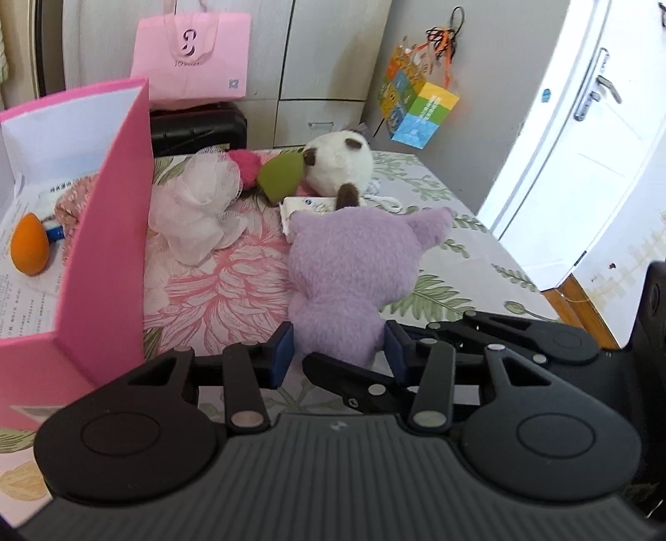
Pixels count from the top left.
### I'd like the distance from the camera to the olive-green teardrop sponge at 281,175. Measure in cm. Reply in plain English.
Looks like 28.0 centimetres.

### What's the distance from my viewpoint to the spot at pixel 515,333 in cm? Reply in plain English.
I'd estimate 14.7 centimetres.

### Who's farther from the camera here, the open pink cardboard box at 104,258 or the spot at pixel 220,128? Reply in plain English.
Farther: the spot at pixel 220,128

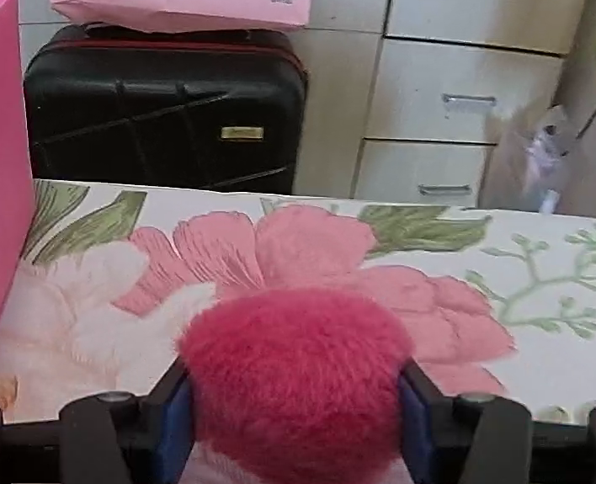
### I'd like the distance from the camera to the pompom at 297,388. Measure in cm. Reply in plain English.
Looks like 12.8 centimetres.

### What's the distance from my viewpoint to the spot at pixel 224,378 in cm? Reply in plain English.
I'd estimate 13.2 centimetres.

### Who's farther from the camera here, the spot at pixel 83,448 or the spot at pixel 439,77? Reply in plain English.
Farther: the spot at pixel 439,77

